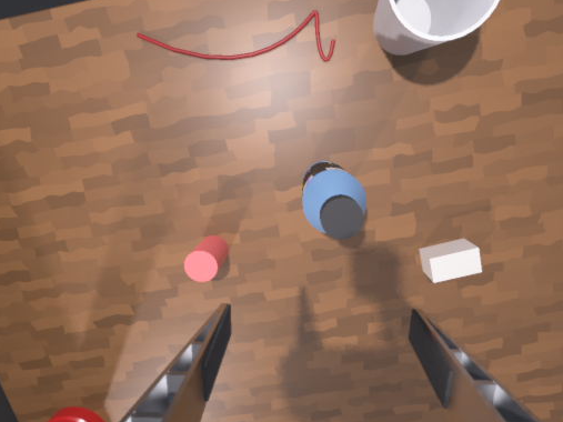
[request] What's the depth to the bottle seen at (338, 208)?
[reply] 22.7 cm.
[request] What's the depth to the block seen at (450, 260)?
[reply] 37.4 cm.
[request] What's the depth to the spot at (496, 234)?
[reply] 40.0 cm.
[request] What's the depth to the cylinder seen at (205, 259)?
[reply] 36.8 cm.
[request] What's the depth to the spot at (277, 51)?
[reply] 37.0 cm.
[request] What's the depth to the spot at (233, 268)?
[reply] 43.0 cm.
